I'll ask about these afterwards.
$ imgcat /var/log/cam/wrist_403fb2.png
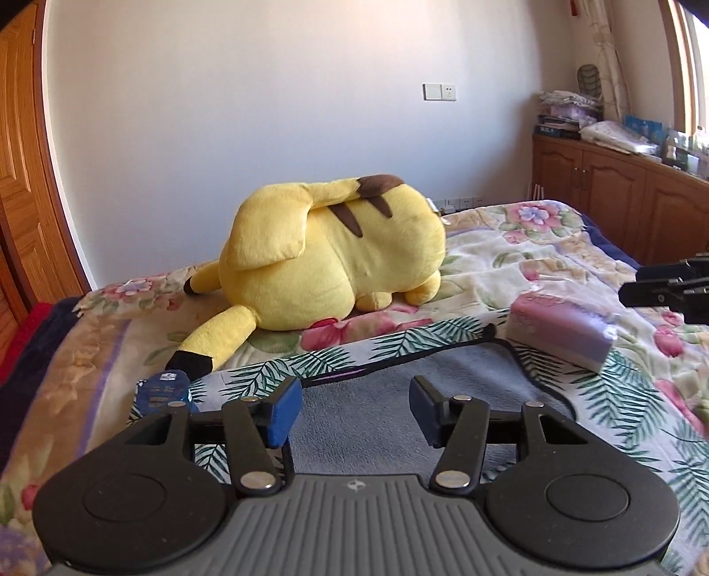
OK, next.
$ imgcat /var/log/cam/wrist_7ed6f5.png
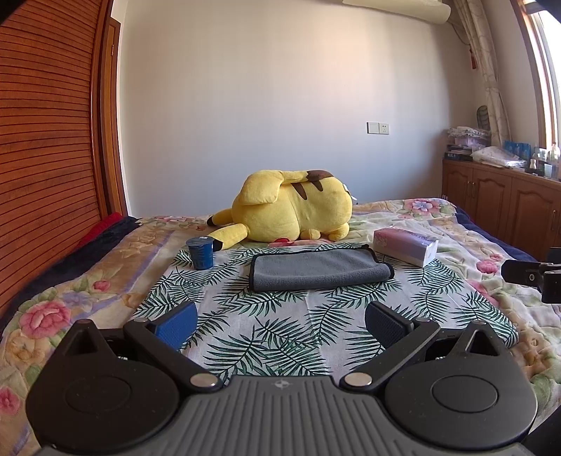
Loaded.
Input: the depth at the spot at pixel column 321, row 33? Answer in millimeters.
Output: The depth of the spot at pixel column 321, row 33 is 1393 mm.
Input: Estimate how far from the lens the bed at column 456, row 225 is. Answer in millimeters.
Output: The bed at column 456, row 225 appears at a camera distance of 892 mm.
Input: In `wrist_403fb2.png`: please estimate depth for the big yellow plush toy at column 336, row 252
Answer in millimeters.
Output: From the lens, the big yellow plush toy at column 336, row 252 is about 506 mm away.
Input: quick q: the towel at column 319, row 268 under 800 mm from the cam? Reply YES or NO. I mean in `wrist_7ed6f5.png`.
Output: YES.
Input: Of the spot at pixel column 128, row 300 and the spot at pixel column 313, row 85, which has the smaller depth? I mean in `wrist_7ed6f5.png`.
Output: Of the spot at pixel column 313, row 85 and the spot at pixel column 128, row 300, the one nearer the lens is the spot at pixel column 128, row 300.
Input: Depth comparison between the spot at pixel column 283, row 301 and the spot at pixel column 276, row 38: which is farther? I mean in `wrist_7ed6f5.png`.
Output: Seen from the camera, of the spot at pixel column 283, row 301 and the spot at pixel column 276, row 38 the further one is the spot at pixel column 276, row 38.
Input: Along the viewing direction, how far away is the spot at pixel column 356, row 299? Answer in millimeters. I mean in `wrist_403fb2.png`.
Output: Relative to the camera, the spot at pixel column 356, row 299 sits at a depth of 542 mm.
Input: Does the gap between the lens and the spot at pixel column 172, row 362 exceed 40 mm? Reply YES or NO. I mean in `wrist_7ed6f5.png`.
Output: YES.
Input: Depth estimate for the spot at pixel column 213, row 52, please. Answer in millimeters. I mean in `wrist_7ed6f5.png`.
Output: The distance between the camera and the spot at pixel column 213, row 52 comes out to 1418 mm.
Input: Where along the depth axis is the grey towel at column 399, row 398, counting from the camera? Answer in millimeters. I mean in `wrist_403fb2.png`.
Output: The camera is separated from the grey towel at column 399, row 398 by 351 mm.
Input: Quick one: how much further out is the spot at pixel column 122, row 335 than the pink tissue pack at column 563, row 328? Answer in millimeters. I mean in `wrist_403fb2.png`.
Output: The spot at pixel column 122, row 335 sits deeper in the scene than the pink tissue pack at column 563, row 328, by 141 mm.
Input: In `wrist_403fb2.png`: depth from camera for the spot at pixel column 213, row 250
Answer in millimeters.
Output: The distance between the lens and the spot at pixel column 213, row 250 is 1463 mm.
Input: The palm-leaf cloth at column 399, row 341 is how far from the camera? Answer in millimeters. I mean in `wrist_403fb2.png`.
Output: From the look of it, the palm-leaf cloth at column 399, row 341 is 448 mm from the camera.
